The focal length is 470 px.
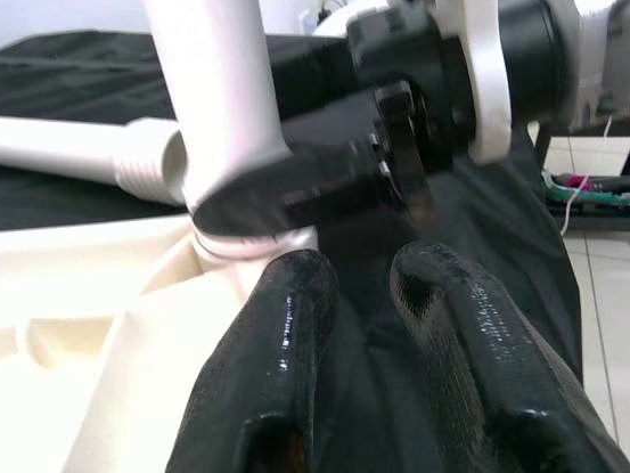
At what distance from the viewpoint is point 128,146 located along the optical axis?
0.26 meters

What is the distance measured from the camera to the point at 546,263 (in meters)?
0.24

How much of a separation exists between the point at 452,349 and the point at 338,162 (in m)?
0.09

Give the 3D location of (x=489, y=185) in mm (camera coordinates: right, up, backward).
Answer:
(108, 32, -283)

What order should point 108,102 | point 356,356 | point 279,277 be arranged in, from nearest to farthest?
point 279,277
point 356,356
point 108,102

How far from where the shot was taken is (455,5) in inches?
5.19

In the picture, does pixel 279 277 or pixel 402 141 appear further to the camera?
pixel 402 141

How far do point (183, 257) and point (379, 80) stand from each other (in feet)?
0.33

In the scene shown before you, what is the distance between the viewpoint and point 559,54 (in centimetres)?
14.4

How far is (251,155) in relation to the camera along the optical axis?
167 millimetres

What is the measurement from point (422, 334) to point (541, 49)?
109mm

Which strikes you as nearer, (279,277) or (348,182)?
(279,277)

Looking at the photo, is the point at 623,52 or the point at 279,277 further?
the point at 623,52

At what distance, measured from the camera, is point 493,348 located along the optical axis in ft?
0.20

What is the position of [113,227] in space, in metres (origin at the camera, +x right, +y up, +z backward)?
(-0.086, 0.004, -0.201)

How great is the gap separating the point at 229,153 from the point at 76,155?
15.9 cm

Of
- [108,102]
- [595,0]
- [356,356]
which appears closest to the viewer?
[595,0]

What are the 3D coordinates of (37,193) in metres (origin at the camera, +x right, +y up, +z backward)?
(-0.174, 0.027, -0.293)

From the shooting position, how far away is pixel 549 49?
0.14 m

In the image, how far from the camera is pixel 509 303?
68 mm

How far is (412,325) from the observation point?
0.308 ft

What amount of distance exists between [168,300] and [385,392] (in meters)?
0.09

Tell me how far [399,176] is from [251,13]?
0.07m
